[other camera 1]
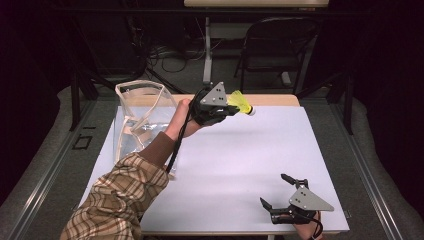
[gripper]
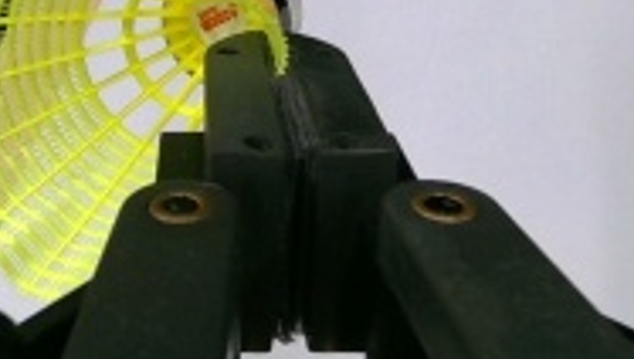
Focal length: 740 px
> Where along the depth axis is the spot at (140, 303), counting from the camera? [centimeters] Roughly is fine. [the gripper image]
Roughly 6 cm from the viewpoint.
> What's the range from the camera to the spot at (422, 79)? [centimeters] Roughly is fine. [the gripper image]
About 41 cm from the camera.
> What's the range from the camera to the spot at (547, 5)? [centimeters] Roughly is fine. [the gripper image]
It's roughly 42 cm from the lens.
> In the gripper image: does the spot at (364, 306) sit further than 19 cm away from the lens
No
